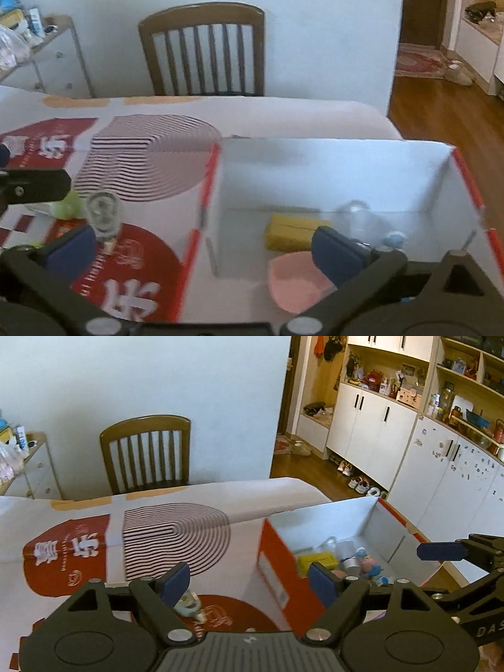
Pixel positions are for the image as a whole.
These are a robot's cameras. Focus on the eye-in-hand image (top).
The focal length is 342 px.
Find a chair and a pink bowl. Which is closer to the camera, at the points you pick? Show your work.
Chair: pixel (206, 49), depth: about 124.9 cm
Pink bowl: pixel (297, 283), depth: about 32.2 cm
Comparison: 32.2 < 124.9
Closer to the camera: pink bowl
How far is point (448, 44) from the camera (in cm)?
228.9
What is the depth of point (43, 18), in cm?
122.9
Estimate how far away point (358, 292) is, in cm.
6.7
